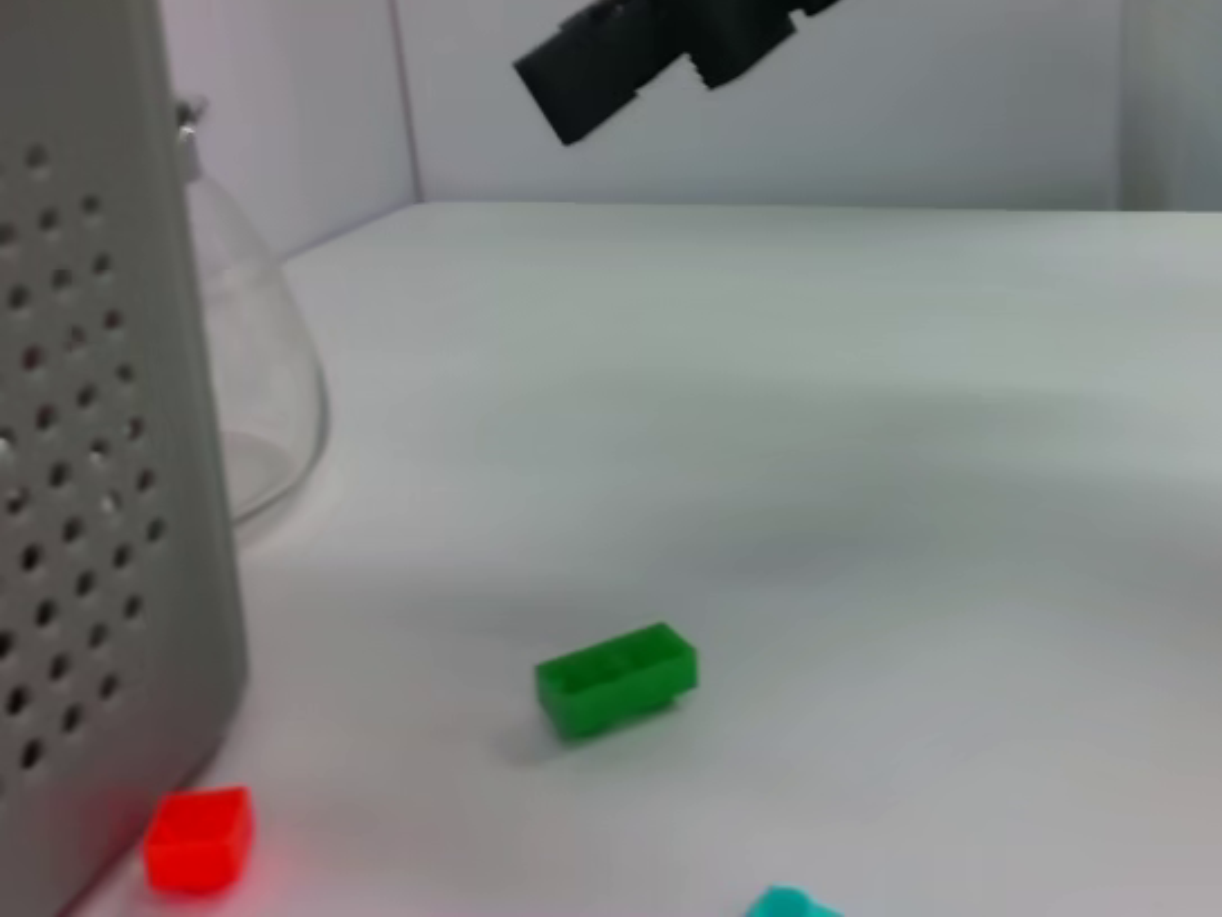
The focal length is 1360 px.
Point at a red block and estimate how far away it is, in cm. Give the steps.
Location: (201, 841)
Edges: (144, 841), (252, 841)
Size in pixels = 252 − 144 = 108 px
Physical size ≈ 1.9 cm
Depth = focal length × physical size / size in pixels = 1360 × 1.9 / 108 = 23.9 cm
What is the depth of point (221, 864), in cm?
24.4
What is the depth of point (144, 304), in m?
0.247
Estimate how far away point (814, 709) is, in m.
0.291
